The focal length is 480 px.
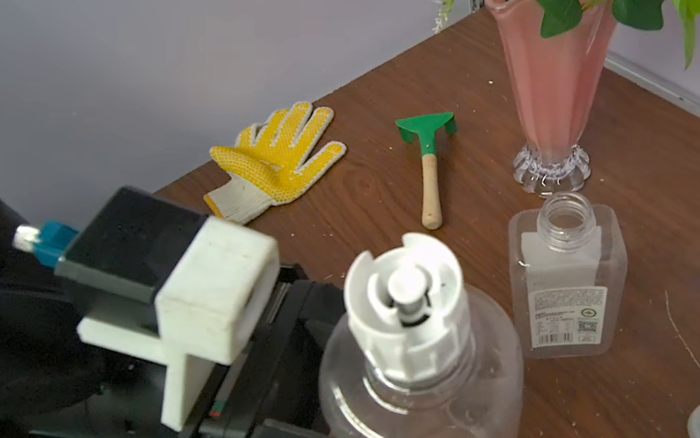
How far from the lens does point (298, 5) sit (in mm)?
724

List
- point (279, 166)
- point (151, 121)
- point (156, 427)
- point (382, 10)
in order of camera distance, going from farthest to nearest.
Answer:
1. point (382, 10)
2. point (151, 121)
3. point (279, 166)
4. point (156, 427)

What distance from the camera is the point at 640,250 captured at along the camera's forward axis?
0.439 metres

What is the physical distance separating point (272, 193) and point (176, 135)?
0.629 feet

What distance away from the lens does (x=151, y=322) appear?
0.544ft

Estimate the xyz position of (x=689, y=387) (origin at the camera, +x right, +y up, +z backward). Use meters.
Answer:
(0.290, -0.138, -0.345)

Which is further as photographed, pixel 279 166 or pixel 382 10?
pixel 382 10

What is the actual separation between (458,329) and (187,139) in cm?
68.0

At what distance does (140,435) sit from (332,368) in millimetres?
118

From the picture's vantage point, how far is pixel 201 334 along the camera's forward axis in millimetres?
162

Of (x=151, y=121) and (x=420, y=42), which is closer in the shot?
(x=151, y=121)

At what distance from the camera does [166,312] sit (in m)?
0.159

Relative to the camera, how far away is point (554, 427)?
1.202 ft

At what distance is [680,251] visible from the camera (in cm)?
42.3

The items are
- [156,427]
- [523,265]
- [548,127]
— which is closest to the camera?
[156,427]

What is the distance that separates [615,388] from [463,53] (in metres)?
0.534

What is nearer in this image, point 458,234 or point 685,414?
point 685,414

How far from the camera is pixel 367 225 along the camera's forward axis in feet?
1.862

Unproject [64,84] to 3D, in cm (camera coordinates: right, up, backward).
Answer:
(-29.6, 13.7, -66.6)

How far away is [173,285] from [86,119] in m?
0.601

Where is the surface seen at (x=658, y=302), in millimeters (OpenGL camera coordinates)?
(296, -76, -399)

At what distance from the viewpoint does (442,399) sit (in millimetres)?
144
